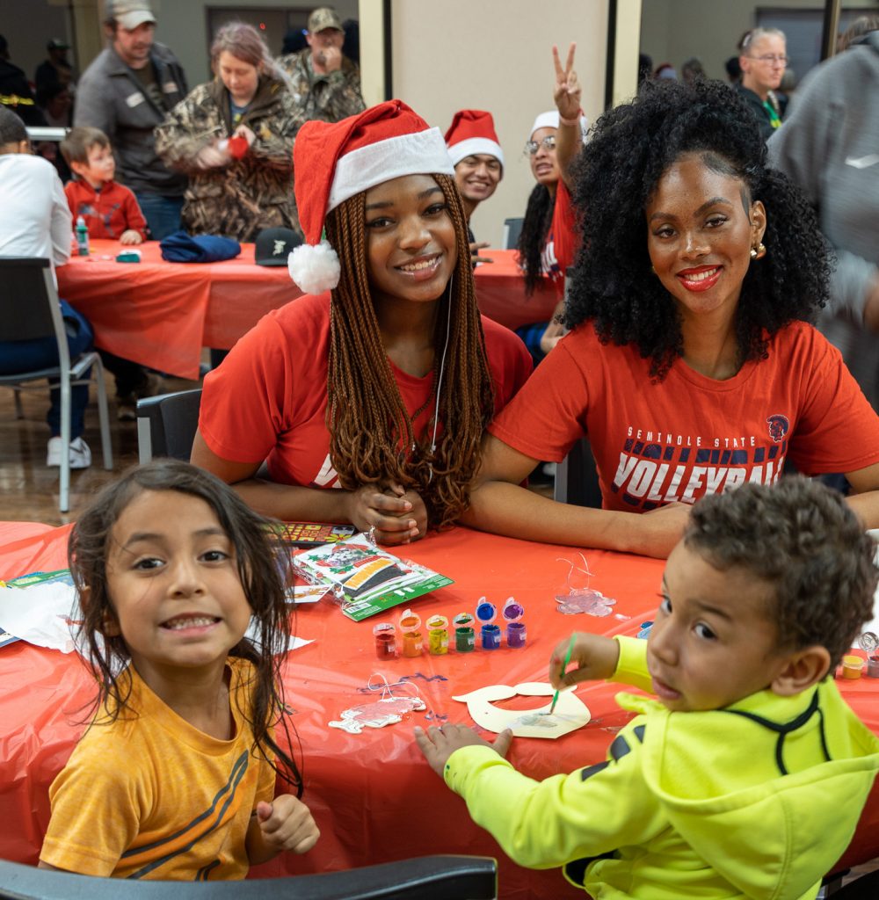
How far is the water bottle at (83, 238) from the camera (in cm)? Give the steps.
Edges: (80, 214), (84, 256)
Actual size: about 21.8 cm
Size in the image = sqrt((84 - 80)^2 + (256 - 214)^2) = 42 px
Focal length: about 970 px
Depth = focal length * actual size / size in the image = 970 * 21.8 / 42 = 503.5 cm
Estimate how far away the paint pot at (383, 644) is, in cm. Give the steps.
Edges: (383, 622), (386, 660)
Actual size: about 5.5 cm
Size in the image = sqrt((386 - 383)^2 + (660 - 622)^2) = 38 px
Depth = focal length * actual size / size in the image = 970 * 5.5 / 38 = 140.4 cm
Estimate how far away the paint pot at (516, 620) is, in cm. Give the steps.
Edges: (511, 598), (517, 648)
Actual size: about 7.7 cm
Size in the image = sqrt((517 - 511)^2 + (648 - 598)^2) = 50 px
Depth = focal length * actual size / size in the image = 970 * 7.7 / 50 = 149.4 cm
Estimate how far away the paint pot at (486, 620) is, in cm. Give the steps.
Edges: (484, 598), (492, 650)
Actual size: about 7.8 cm
Size in the image = sqrt((492 - 484)^2 + (650 - 598)^2) = 53 px
Depth = focal length * actual size / size in the image = 970 * 7.8 / 53 = 142.8 cm
